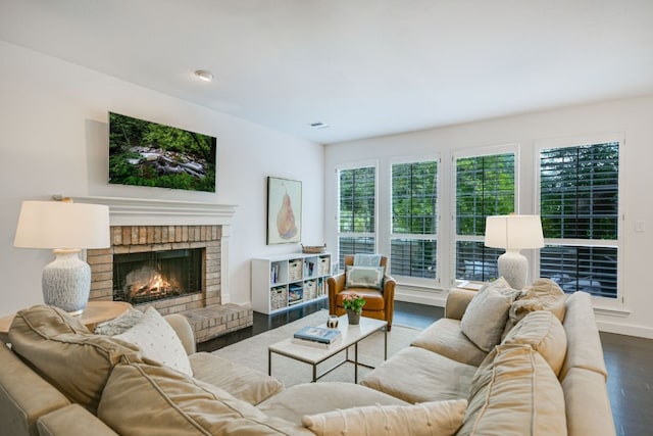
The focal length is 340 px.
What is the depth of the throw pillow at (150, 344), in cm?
145.7
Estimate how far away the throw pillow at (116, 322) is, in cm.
150.9
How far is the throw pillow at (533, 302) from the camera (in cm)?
204.1
